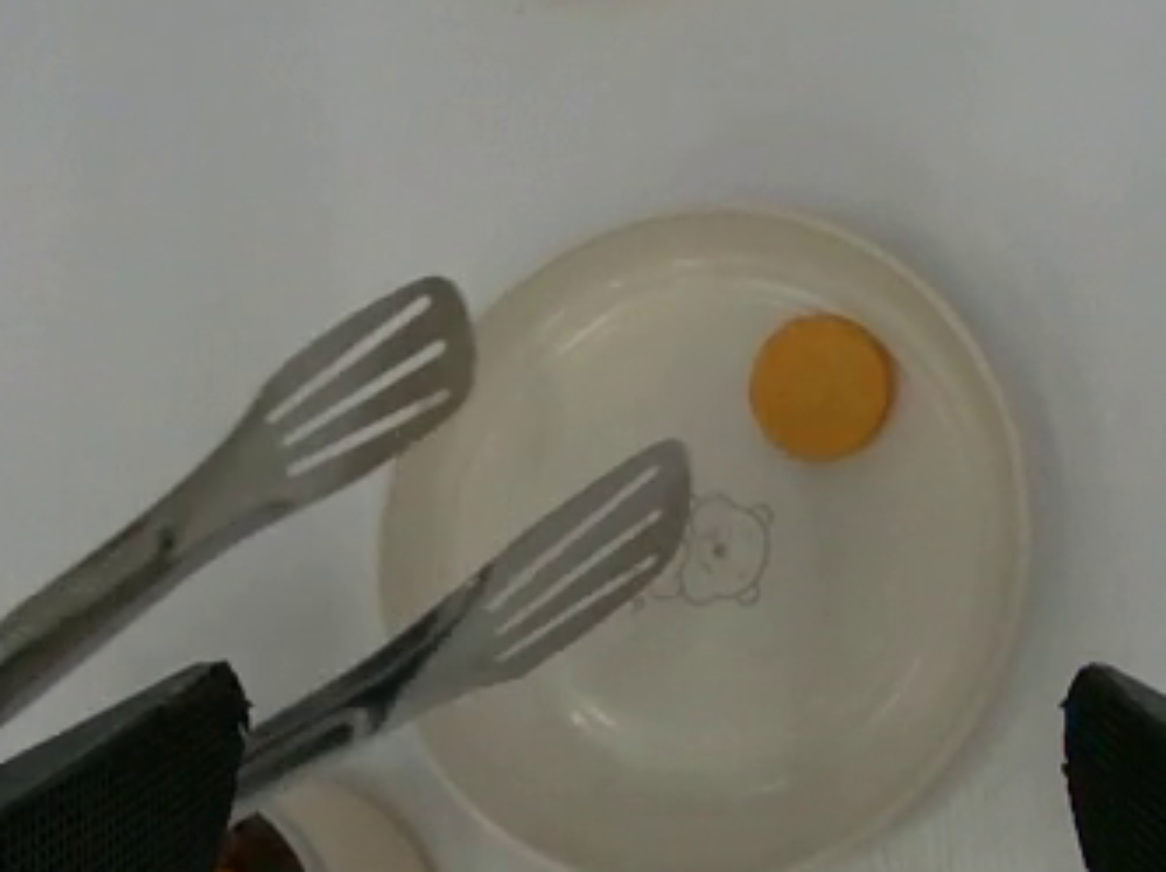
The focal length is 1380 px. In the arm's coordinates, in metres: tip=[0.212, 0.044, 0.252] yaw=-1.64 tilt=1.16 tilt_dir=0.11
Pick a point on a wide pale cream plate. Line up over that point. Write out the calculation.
Wide pale cream plate: pixel (803, 674)
Going straight down, the gripper lands at: (993, 778)
Gap right in the picture ≈ -0.051 m
Gap up in the picture ≈ 0.031 m
Picture right, in the arm's axes = (cos(yaw), sin(yaw)) = (cos(-1.64), sin(-1.64)) = (-0.069, -0.998)
Picture up, in the arm's axes = (-sin(yaw), cos(yaw)) = (0.998, -0.069)
Move = gap right * picture right + gap up * picture up = -0.051 * (-0.069, -0.998) + 0.031 * (0.998, -0.069) = (0.034, 0.049) m
Target = tip + move = (0.212, 0.044) + (0.034, 0.049) = (0.246, 0.093) m
Distance to move = sqrt(0.034^2 + 0.049^2) = 0.060 m
Lined up to begin with (within 0.02 m)? 0.060 >= 0.02, so no
